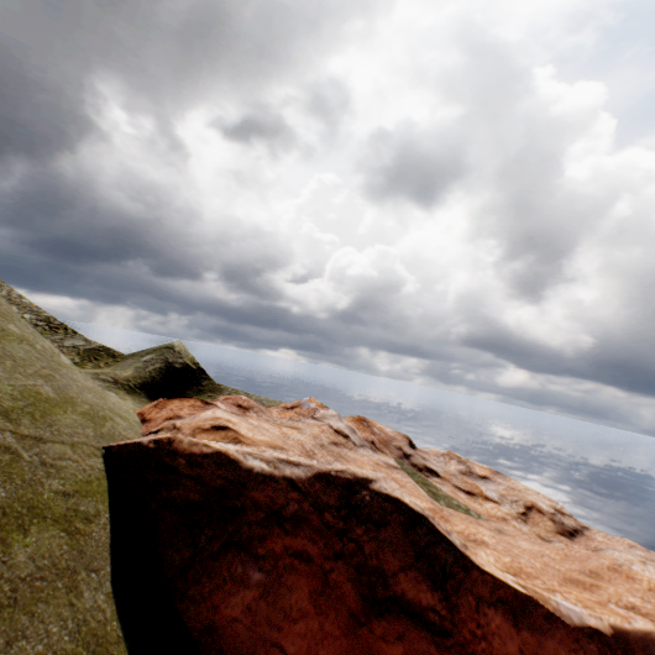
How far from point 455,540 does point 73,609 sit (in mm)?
11006

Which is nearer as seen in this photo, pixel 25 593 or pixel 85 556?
pixel 25 593

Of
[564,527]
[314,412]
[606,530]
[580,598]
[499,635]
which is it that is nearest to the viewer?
[499,635]

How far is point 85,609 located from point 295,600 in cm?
559

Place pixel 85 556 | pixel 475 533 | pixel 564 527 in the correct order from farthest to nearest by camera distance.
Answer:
pixel 564 527 > pixel 475 533 > pixel 85 556

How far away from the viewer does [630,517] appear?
81873mm

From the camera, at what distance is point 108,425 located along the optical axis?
14.8 meters

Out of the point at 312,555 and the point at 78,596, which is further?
the point at 312,555

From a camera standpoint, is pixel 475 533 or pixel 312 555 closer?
pixel 312 555

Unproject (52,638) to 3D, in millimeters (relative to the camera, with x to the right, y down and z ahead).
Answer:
(-6186, 6977, 8666)

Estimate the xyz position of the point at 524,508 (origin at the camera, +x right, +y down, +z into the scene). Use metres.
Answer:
(15.45, 14.40, 32.90)

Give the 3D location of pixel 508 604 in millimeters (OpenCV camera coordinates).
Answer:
(5290, 8230, 12337)

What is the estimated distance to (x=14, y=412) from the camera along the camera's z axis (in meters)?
11.7

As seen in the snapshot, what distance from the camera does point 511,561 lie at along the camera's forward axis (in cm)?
1585

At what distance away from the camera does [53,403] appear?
1325cm

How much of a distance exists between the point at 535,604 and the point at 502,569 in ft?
9.05

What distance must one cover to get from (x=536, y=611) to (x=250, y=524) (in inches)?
349

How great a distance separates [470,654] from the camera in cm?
1177

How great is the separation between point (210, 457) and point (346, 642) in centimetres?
671

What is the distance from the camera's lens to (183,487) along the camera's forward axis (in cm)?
1302

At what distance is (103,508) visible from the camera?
11843mm

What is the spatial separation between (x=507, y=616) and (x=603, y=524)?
259ft

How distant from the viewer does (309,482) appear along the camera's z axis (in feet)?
45.2
